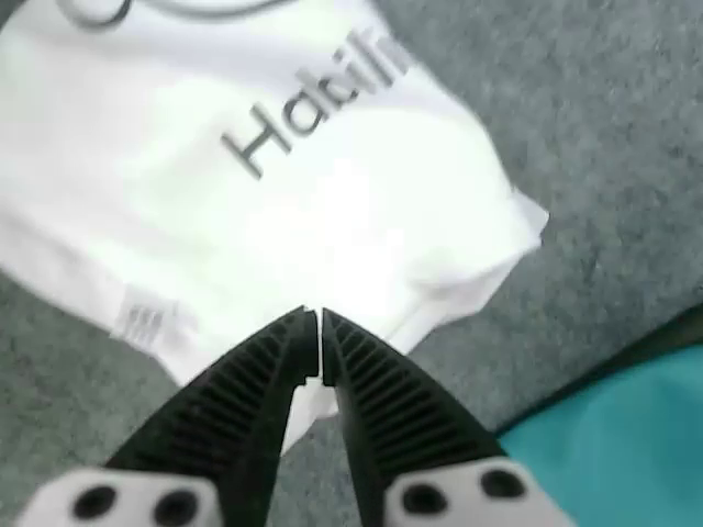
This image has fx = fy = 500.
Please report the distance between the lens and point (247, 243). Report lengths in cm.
18.9 centimetres
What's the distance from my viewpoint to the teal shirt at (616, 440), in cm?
19.5 centimetres
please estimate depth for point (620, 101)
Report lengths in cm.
18.4 centimetres
